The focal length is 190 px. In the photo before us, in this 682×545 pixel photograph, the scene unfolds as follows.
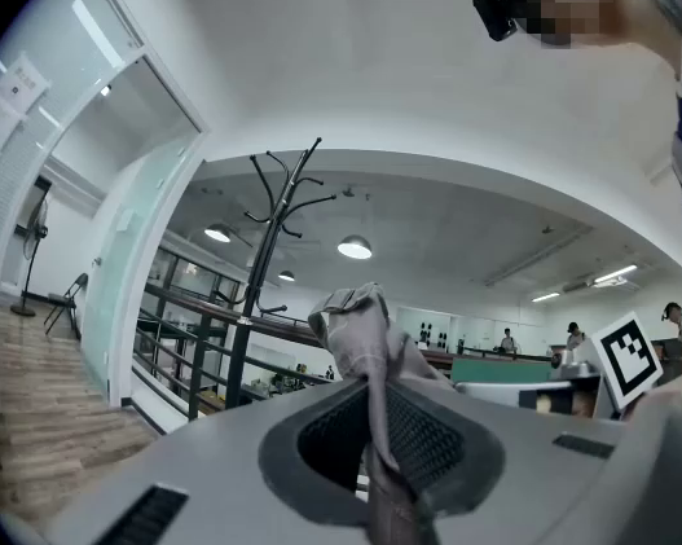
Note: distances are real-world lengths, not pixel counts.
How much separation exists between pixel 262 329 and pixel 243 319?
40.7 centimetres

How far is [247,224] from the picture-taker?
14.926 feet

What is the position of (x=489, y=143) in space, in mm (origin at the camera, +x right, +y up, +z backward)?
(995, 939, -996)

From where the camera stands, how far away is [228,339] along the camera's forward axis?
5.924 m

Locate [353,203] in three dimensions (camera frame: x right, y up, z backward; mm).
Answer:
(217, 1260, -3498)

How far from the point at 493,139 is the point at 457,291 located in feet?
17.857

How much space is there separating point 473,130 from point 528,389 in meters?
1.670

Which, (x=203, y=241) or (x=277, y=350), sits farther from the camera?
(x=277, y=350)

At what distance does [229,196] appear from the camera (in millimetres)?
3963

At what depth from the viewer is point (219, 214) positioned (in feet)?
14.884

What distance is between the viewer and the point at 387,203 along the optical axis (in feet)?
10.712

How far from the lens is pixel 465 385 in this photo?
143mm

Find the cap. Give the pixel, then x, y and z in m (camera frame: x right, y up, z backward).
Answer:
(368,338), at (0.015, -0.039, -0.109)

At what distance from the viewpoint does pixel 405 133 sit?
3.784ft

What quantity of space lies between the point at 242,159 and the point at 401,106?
134.1 centimetres

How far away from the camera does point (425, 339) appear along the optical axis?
253.81 inches

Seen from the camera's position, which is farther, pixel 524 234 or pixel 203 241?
pixel 203 241

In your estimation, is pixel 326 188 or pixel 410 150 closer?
pixel 410 150
